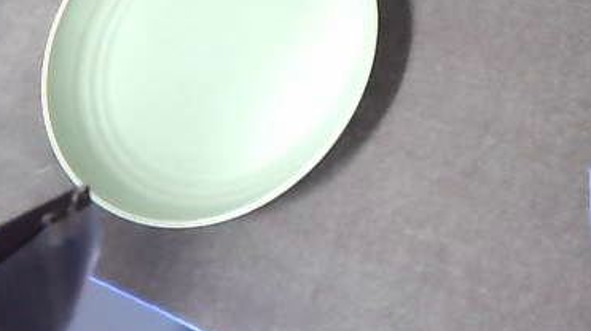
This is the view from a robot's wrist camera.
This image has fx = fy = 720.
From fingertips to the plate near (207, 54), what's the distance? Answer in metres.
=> 0.277 metres, roughly.
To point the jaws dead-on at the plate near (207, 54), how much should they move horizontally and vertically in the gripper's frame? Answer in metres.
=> The gripper should go 0.078 metres left and 0.064 metres down.
